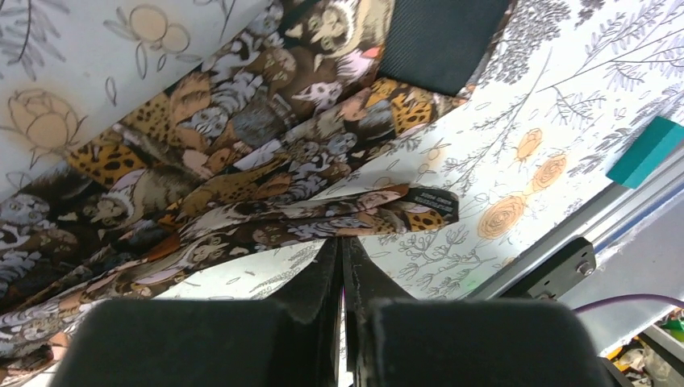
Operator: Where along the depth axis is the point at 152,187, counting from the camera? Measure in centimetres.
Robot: approximately 12.8 centimetres
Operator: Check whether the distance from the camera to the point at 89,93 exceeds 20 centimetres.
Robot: no
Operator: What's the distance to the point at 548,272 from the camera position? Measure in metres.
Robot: approximately 0.301 metres
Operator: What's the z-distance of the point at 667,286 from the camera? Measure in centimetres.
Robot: approximately 51.1 centimetres
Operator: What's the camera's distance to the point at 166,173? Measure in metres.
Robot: approximately 0.126 metres
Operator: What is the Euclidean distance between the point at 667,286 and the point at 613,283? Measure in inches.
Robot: approximately 7.2 inches
